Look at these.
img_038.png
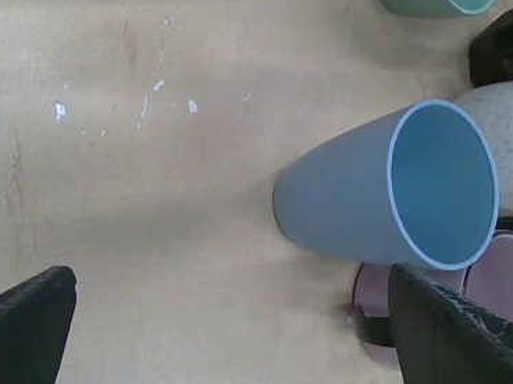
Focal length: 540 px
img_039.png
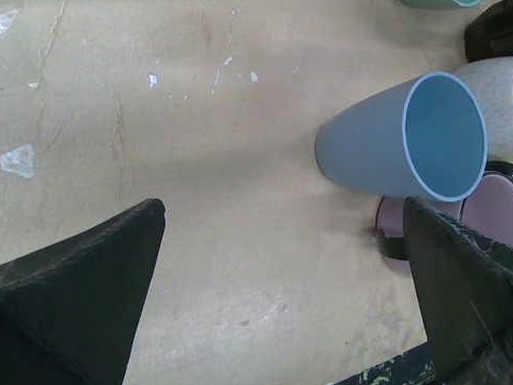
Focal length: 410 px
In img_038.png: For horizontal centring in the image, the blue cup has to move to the left.
